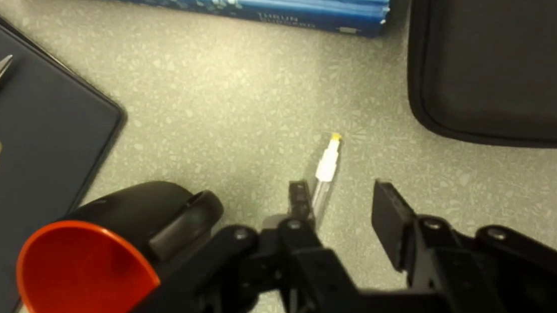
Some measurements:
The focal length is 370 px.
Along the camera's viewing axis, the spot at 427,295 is 9.5 cm out.
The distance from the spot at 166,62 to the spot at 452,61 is 16.4 cm.
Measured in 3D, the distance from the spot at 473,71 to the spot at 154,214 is 16.7 cm.
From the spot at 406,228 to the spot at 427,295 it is 3.8 cm.
